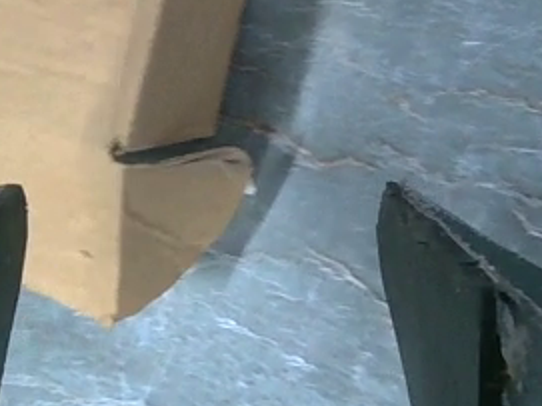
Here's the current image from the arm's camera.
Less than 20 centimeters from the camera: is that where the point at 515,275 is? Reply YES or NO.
YES.
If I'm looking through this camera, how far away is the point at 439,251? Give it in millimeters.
Somewhere near 116 millimeters.
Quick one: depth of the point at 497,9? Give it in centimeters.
Close to 19.3 centimeters.
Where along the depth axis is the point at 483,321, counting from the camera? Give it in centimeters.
I'd say 10.0 centimeters.
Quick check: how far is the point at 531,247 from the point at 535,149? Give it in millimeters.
Roughly 24 millimeters in a straight line.
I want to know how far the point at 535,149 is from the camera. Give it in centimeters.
Estimated at 19.6 centimeters.
